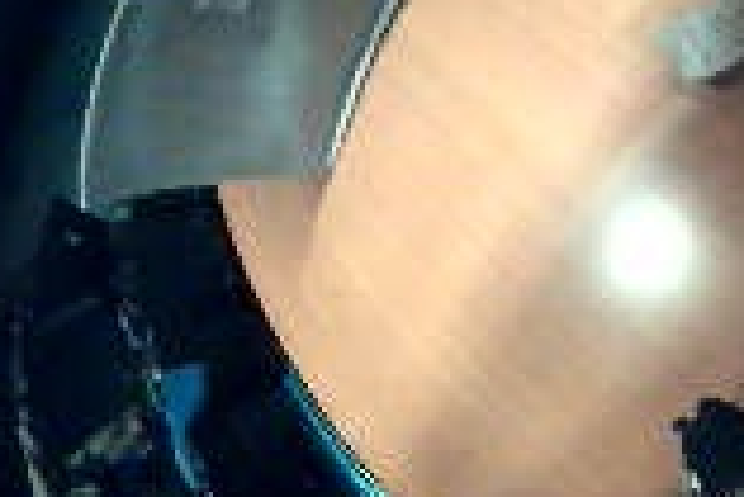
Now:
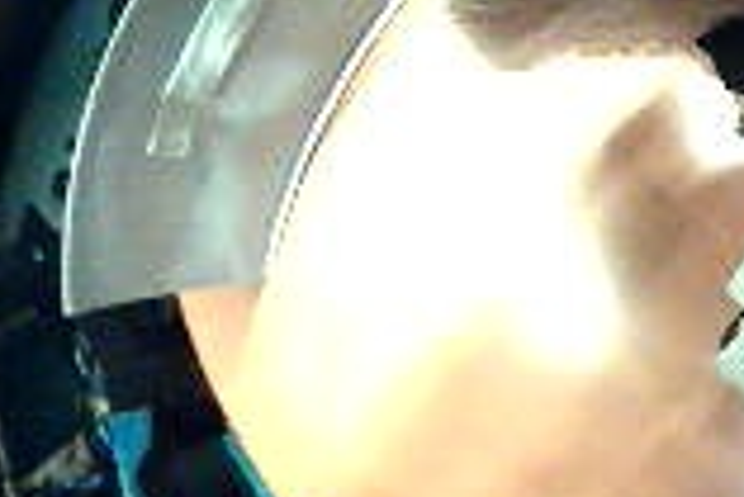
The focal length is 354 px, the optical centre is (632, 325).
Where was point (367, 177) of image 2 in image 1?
[458, 34]
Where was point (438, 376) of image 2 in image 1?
[549, 252]
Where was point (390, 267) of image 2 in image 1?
[489, 125]
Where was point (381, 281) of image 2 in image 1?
[476, 144]
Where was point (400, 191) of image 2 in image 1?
[503, 39]
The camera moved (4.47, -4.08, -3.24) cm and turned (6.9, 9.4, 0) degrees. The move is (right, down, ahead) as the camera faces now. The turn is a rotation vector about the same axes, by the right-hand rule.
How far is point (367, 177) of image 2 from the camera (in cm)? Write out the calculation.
Match in image 1: (458, 34)
Lens distortion: too large to triangulate
Estimated depth ≈ 16.0 cm
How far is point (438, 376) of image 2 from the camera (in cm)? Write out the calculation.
Match in image 1: (549, 252)
Lens distortion: too large to triangulate
Estimated depth ≈ 17.4 cm
